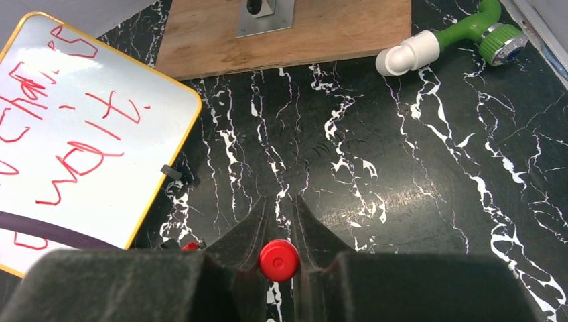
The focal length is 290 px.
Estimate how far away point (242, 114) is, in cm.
44.7
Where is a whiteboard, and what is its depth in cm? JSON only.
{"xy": [99, 117], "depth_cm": 42.1}
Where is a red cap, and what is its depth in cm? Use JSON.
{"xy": [278, 253], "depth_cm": 9.0}
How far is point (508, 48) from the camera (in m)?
0.303
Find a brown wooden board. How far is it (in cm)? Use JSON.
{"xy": [341, 29], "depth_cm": 41.1}
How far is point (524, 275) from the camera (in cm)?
27.1
